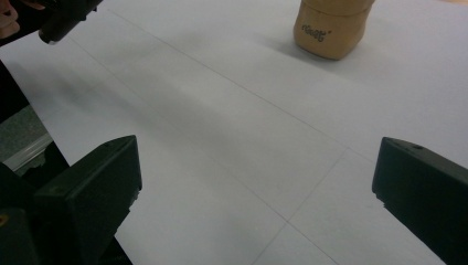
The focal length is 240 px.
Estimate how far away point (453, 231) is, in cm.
6.6
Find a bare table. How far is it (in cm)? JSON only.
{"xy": [237, 144], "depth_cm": 24.5}
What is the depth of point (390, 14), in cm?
33.7
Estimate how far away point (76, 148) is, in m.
0.27
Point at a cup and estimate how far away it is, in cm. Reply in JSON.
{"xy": [330, 28], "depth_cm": 26.5}
